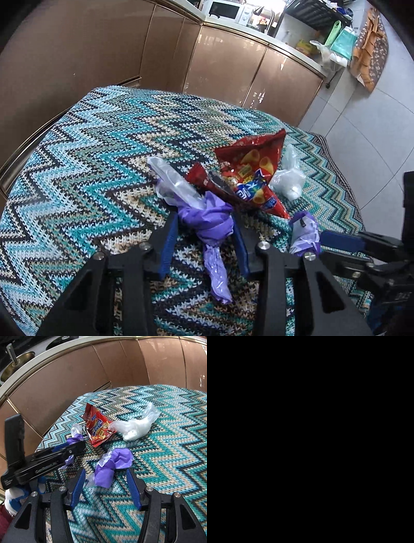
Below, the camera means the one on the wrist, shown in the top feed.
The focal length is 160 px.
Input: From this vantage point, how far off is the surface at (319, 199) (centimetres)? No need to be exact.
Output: 20 centimetres.
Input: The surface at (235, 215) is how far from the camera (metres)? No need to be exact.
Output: 0.11 metres.
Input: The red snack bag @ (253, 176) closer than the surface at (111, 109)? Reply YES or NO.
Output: YES.
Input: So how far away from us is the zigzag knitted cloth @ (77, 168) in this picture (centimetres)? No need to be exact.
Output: 12 centimetres.
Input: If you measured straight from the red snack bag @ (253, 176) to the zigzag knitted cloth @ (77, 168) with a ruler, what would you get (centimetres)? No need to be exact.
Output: 17 centimetres.
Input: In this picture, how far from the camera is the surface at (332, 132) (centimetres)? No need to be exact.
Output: 77 centimetres.
